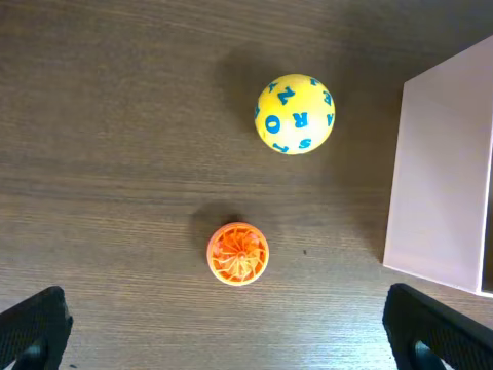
Q1. whats the distance to the yellow ball from the gripper fingers
Give it in centimeters. Answer in JSON.
A1. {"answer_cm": 18.7}

